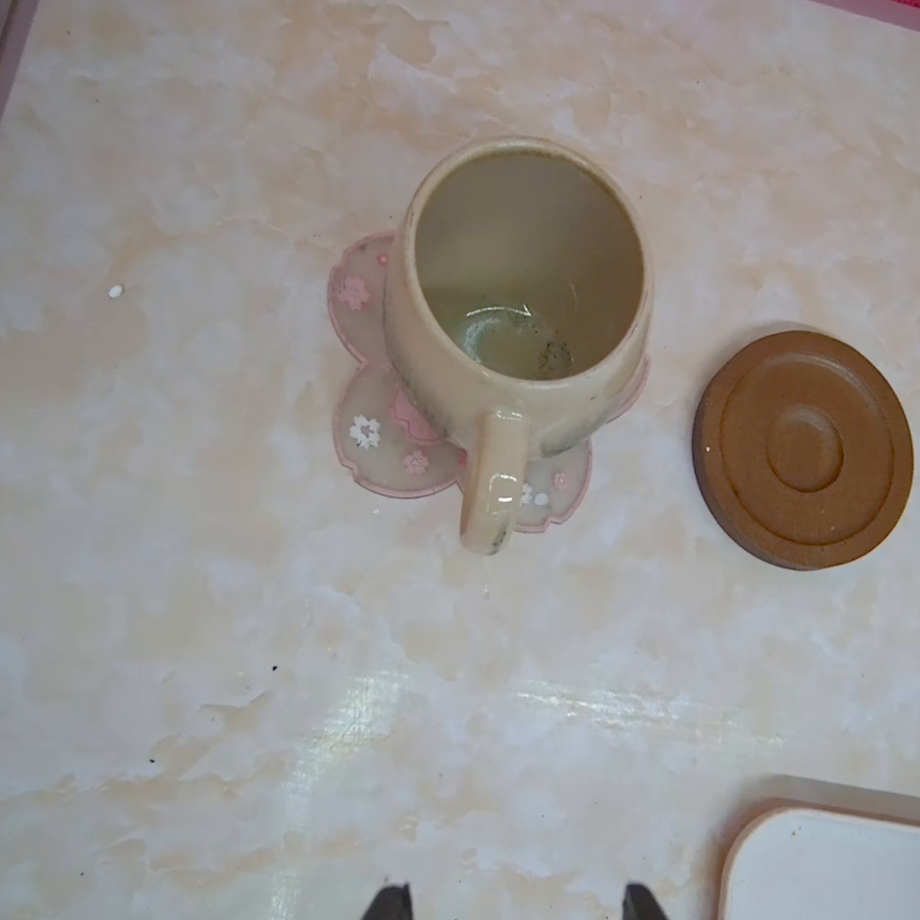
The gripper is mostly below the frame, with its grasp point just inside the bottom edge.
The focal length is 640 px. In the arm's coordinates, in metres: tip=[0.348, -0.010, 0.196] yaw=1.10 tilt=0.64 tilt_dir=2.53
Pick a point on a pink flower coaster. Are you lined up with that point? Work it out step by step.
Pink flower coaster: at (398, 456)
Going straight down, the gripper lands at: (462, 751)
Gap right in the image ≈ -0.030 m
Gap up in the image ≈ 0.123 m
Image right, in the arm's axes = (cos(yaw), sin(yaw)) = (cos(1.10), sin(1.10)) = (0.454, 0.891)
Image up, in the arm's axes = (-sin(yaw), cos(yaw)) = (-0.891, 0.454)
Move = gap right × image right + gap up × image up = -0.030 × (0.454, 0.891) + 0.123 × (-0.891, 0.454) = (-0.123, 0.029) m
Target = tip + move = (0.348, -0.010) + (-0.123, 0.029) = (0.225, 0.019) m
Distance to move = √((-0.123)² + 0.029²) = 0.126 m
Lined up (within 0.02 m)? 0.126 ≥ 0.02, so no
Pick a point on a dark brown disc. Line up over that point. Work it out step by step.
Dark brown disc: at (804, 449)
Going straight down, the gripper lands at: (462, 751)
Gap right in the image ≈ 0.167 m
Gap up in the image ≈ 0.131 m
Image right, in the arm's axes = (cos(yaw), sin(yaw)) = (cos(1.10), sin(1.10)) = (0.454, 0.891)
Image up, in the arm's axes = (-sin(yaw), cos(yaw)) = (-0.891, 0.454)
Move = gap right × image right + gap up × image up = 0.167 × (0.454, 0.891) + 0.131 × (-0.891, 0.454) = (-0.041, 0.208) m
Target = tip + move = (0.348, -0.010) + (-0.041, 0.208) = (0.307, 0.198) m
Distance to move = √((-0.041)² + 0.208²) = 0.212 m
Lined up already (within 0.02 m)? 0.212 ≥ 0.02, so no
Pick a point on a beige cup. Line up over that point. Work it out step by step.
Beige cup: at (519, 266)
Going straight down, the gripper lands at: (462, 751)
Gap right in the image ≈ 0.022 m
Gap up in the image ≈ 0.191 m
Image right, in the arm's axes = (cos(yaw), sin(yaw)) = (cos(1.10), sin(1.10)) = (0.454, 0.891)
Image up, in the arm's axes = (-sin(yaw), cos(yaw)) = (-0.891, 0.454)
Move = gap right × image right + gap up × image up = 0.022 × (0.454, 0.891) + 0.191 × (-0.891, 0.454) = (-0.160, 0.106) m
Target = tip + move = (0.348, -0.010) + (-0.160, 0.106) = (0.188, 0.096) m
Distance to move = √((-0.160)² + 0.106²) = 0.192 m
Lined up already (within 0.02 m)? 0.192 ≥ 0.02, so no
